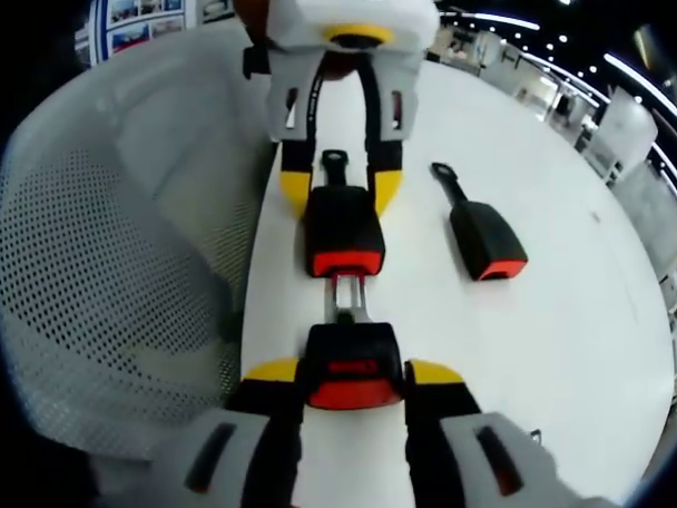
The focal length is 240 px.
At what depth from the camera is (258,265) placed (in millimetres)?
164

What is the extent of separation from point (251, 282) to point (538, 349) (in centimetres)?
23.6

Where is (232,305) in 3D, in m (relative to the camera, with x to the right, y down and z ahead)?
(-0.078, 0.037, 0.157)

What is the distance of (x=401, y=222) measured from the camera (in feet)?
0.64

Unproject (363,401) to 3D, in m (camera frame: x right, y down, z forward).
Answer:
(0.012, 0.070, 0.096)

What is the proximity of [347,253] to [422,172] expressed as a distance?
0.16m

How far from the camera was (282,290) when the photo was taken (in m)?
0.15

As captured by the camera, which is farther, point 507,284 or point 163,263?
point 507,284

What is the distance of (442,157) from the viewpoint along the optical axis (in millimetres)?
268

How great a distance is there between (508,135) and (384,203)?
18.92 inches

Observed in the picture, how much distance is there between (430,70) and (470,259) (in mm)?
1068

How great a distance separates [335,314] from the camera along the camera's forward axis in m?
0.14

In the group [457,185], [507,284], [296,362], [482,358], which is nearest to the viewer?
[296,362]

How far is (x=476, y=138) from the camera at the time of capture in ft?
1.08

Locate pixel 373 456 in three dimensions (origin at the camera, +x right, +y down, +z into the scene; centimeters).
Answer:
(1.9, 11.5, 9.7)

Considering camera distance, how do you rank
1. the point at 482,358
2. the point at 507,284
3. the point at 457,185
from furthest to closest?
1. the point at 457,185
2. the point at 507,284
3. the point at 482,358

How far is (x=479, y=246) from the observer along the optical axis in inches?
6.10

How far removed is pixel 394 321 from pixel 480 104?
74.5 cm

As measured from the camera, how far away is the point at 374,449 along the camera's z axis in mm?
99

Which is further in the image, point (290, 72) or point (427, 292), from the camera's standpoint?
point (427, 292)

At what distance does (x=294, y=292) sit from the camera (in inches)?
6.05

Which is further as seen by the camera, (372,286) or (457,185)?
(457,185)

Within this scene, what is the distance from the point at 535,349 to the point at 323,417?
0.17 meters
